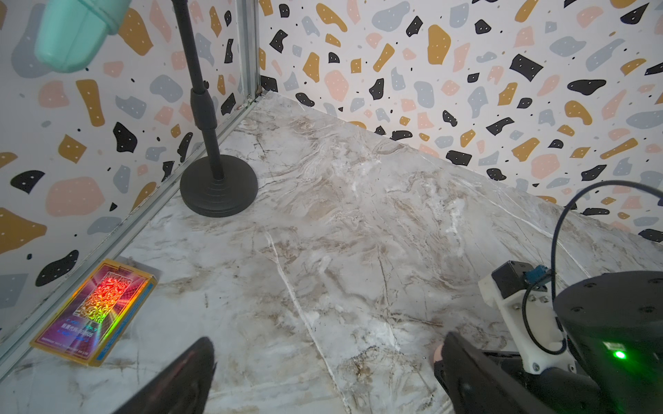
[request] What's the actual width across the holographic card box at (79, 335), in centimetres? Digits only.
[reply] 6.4
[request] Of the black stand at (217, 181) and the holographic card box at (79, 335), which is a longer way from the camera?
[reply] black stand
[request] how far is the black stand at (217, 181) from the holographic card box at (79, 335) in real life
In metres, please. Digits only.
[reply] 0.222
